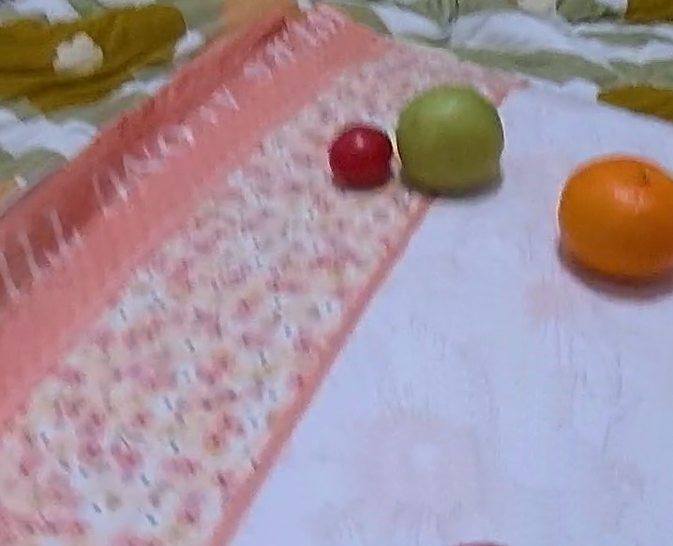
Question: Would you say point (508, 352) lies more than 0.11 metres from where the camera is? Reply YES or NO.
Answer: YES.

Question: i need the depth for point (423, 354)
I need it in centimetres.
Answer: Approx. 26.2 centimetres.

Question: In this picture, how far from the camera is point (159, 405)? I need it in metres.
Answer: Approx. 0.254 metres.

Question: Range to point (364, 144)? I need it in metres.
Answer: Approx. 0.342 metres.

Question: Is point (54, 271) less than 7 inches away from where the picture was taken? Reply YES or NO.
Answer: NO.

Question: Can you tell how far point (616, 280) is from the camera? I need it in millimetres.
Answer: Approx. 286 millimetres.

